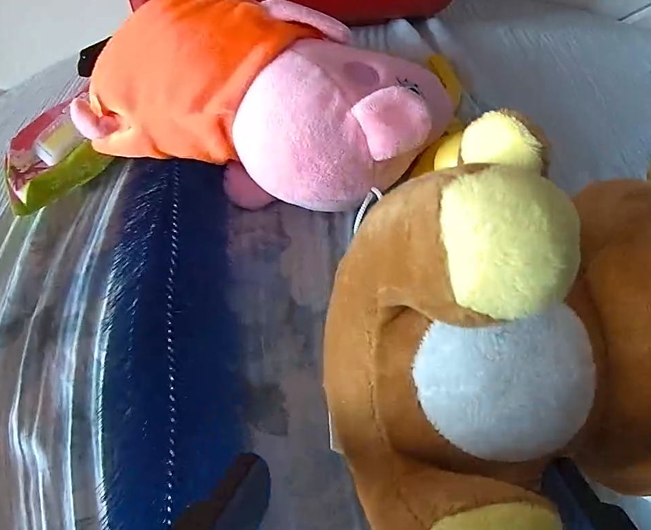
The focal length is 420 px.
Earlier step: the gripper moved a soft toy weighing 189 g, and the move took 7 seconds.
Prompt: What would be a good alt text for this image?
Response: A robot gripper reaches toward plush toys lying on a blue and grey fabric surface.

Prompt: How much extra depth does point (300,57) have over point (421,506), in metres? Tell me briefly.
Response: 0.104 m, approximately.

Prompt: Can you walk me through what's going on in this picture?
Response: Soft toys are lying on a rumpled fabric surface with grey, white and dark blue areas. A pink pig in an orange outfit rests on its side near the top, and a brown plush with pale yellow paws and a whitish round patch is at the right. Two dark gripper tips poke in from the bottom edge.

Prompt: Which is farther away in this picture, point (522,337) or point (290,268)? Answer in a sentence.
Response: That's point (290,268).

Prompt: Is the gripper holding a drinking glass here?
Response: No, there's no glass.

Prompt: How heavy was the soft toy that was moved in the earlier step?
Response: 189 g

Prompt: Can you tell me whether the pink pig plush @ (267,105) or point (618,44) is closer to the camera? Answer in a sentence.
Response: The pink pig plush @ (267,105) is nearer the lens.

